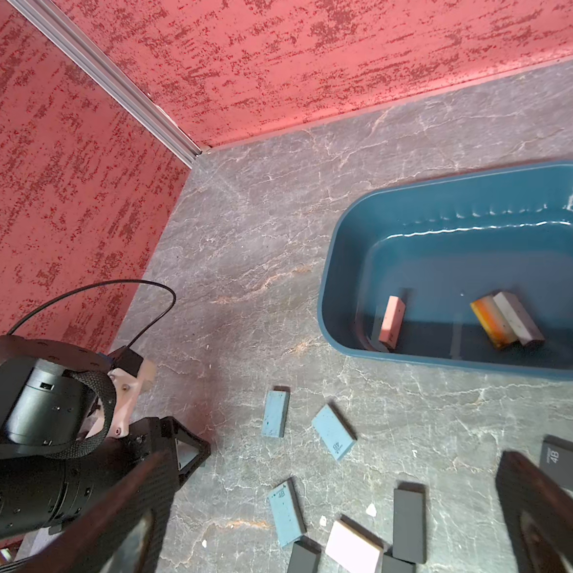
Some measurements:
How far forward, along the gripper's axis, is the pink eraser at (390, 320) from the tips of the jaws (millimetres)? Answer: 210 mm
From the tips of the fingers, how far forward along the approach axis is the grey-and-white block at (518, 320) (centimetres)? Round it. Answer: 17 cm
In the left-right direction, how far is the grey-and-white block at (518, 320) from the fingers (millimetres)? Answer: right by 148 mm
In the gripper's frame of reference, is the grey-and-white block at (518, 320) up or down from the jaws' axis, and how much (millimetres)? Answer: down by 54 mm
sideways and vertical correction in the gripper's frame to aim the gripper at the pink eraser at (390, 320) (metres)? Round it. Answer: right by 0.05 m, down by 0.08 m
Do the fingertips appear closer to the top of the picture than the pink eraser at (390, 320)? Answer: no
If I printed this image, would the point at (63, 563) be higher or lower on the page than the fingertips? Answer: lower
